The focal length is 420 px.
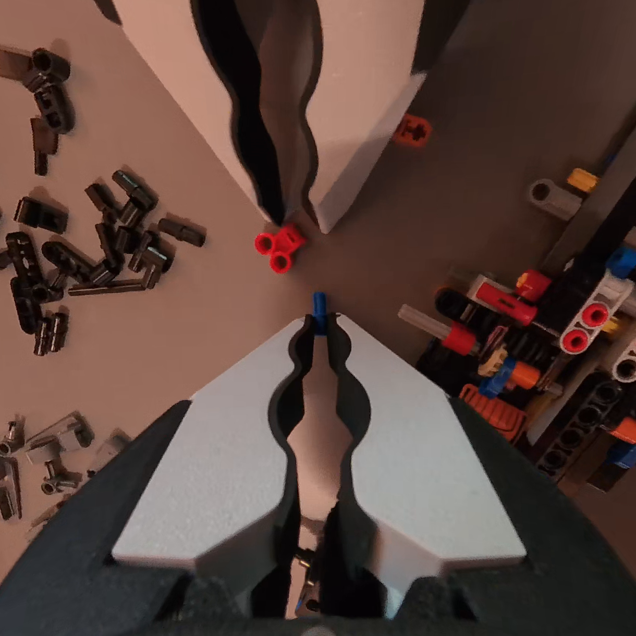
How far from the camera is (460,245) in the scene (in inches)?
5.70

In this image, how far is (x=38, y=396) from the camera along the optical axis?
0.19m

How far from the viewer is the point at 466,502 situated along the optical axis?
6.8cm

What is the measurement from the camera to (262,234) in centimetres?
14.8

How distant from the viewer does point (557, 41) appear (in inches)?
5.10

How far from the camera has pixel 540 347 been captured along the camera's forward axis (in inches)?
4.77

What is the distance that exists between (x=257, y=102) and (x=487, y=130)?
7.2 cm

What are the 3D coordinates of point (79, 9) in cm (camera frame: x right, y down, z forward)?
(-7.7, -9.9, 15.0)

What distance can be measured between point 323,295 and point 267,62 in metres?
0.07

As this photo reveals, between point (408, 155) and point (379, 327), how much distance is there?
0.06 m

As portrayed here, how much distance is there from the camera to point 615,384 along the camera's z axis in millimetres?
112

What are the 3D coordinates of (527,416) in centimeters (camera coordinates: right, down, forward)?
(7.1, 3.4, 13.8)

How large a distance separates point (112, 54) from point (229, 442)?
0.14 meters

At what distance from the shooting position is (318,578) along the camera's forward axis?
6.37 inches

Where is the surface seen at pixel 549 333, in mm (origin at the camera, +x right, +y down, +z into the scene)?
(65, 5, 116)

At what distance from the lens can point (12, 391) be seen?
0.19 m

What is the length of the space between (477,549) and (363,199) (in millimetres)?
115
